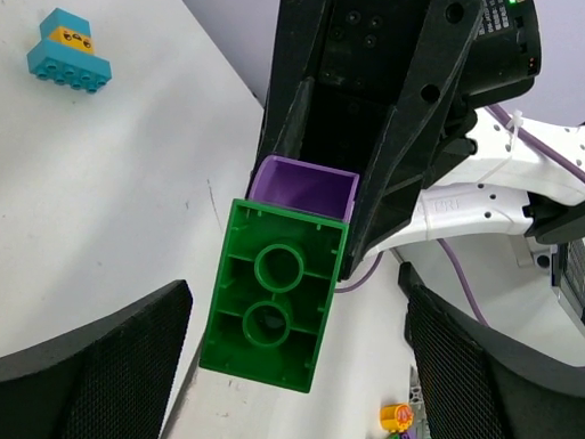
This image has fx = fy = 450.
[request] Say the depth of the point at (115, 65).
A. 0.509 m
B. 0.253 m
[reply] A
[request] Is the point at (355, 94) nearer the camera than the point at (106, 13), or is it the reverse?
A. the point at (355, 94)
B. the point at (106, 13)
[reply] A
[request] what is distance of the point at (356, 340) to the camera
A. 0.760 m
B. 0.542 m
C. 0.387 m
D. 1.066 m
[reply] A
